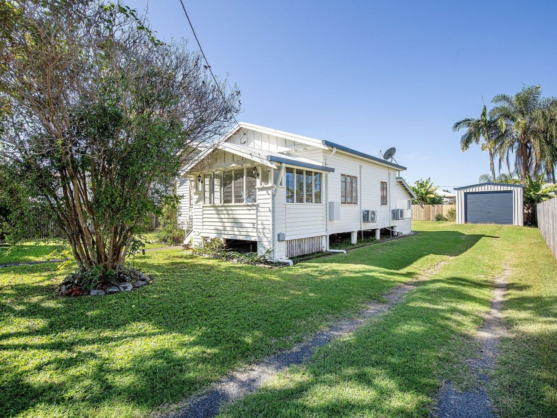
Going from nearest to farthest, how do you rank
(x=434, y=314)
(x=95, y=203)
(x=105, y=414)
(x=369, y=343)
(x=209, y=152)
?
(x=105, y=414)
(x=369, y=343)
(x=434, y=314)
(x=95, y=203)
(x=209, y=152)

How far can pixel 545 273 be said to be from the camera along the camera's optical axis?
7046 mm

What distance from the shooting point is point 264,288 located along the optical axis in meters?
6.28

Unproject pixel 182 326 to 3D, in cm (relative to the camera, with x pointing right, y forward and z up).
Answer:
(-143, 430, -175)

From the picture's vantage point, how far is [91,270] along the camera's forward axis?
6.29 meters

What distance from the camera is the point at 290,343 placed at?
3689 millimetres

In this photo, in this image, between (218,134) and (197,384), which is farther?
(218,134)

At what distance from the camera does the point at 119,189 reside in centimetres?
611

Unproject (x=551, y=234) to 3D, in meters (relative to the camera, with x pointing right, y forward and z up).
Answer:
(10.11, 10.27, -0.94)

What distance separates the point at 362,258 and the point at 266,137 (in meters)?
6.64

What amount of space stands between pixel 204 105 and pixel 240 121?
2.92m

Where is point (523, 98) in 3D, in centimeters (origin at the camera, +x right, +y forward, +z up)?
(2385, 2705, 1072)

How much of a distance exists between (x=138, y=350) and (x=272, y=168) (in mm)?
6376

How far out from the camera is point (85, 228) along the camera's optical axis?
20.3 feet

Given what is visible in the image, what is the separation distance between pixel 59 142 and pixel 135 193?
161 centimetres

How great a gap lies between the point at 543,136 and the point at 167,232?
108 ft

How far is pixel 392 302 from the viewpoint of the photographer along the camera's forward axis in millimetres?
5351

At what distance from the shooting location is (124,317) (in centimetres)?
469

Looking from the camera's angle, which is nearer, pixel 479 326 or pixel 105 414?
pixel 105 414

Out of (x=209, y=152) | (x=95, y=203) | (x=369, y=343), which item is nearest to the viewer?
(x=369, y=343)

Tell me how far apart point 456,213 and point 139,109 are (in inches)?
981

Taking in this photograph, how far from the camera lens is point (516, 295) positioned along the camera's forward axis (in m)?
5.60
